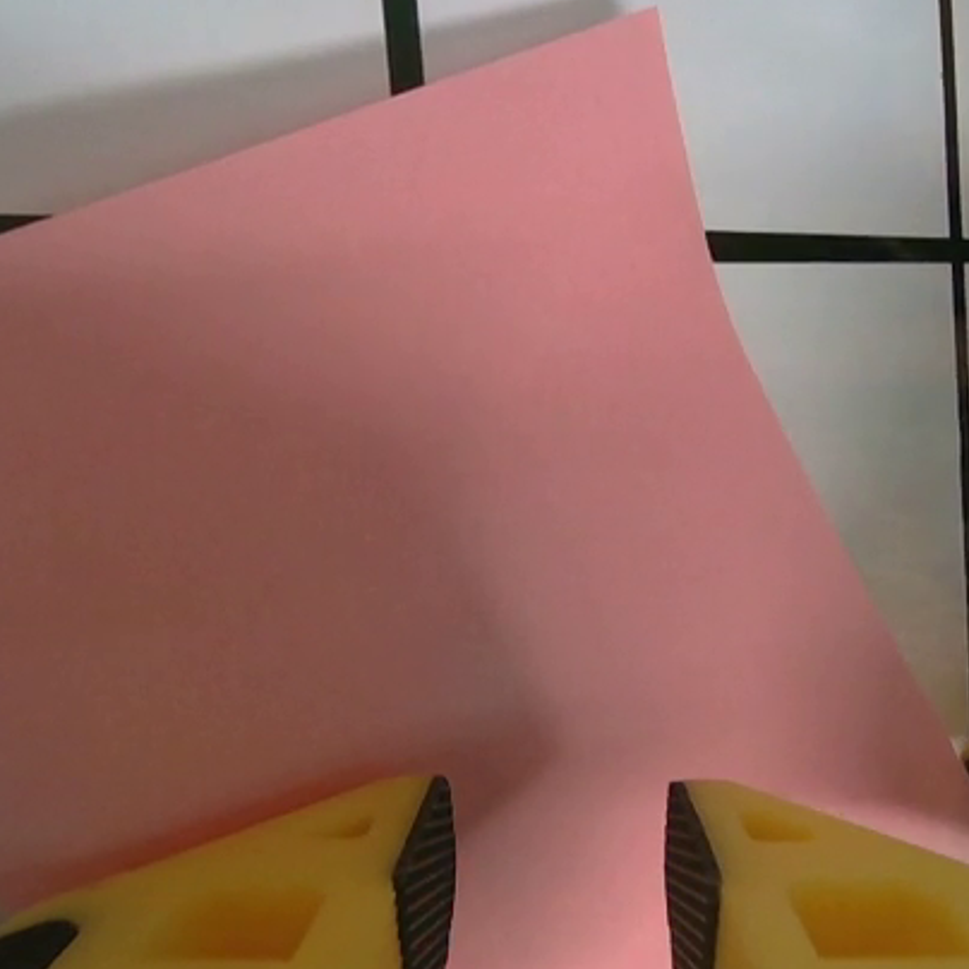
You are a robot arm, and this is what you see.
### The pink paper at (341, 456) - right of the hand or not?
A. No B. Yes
A.

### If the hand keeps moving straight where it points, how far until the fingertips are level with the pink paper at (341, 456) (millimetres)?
12 millimetres

